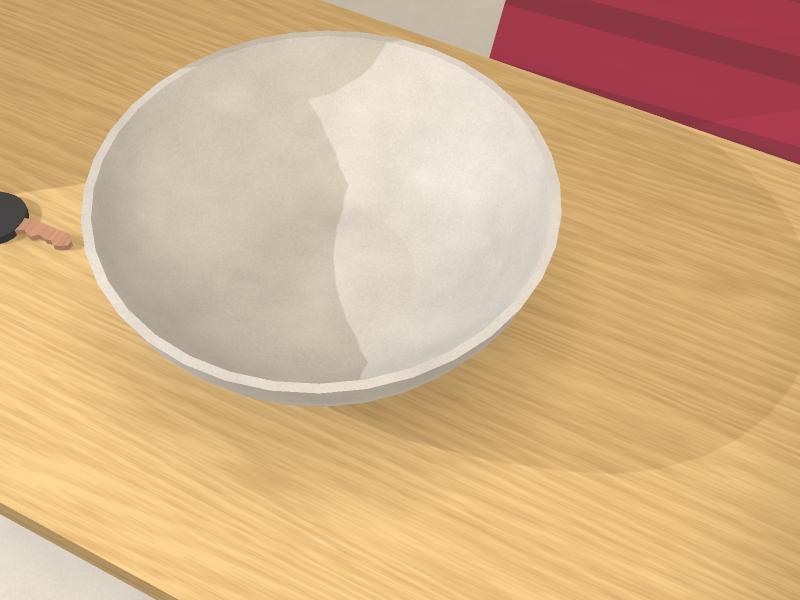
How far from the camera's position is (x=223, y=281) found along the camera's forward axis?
0.33m

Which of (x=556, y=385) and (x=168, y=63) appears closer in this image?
(x=556, y=385)

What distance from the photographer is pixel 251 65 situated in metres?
0.34

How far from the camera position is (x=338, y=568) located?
280 millimetres

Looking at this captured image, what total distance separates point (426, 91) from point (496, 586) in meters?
0.17

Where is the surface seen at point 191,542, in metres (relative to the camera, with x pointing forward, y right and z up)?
(0.284, -0.062, -0.072)

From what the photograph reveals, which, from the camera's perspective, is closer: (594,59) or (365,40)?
(365,40)

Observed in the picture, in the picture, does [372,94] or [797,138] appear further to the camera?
[797,138]

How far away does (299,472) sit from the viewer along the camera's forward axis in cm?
29.8

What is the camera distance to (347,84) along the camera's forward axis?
1.157ft

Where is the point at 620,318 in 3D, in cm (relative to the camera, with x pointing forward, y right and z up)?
(33.3, 7.7, -0.6)

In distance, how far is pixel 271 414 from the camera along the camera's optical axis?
30.9 centimetres

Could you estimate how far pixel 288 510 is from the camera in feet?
0.95

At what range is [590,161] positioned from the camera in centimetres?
37.6

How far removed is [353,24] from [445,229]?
12.8cm

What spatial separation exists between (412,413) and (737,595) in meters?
0.11

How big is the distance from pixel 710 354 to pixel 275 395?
0.15m
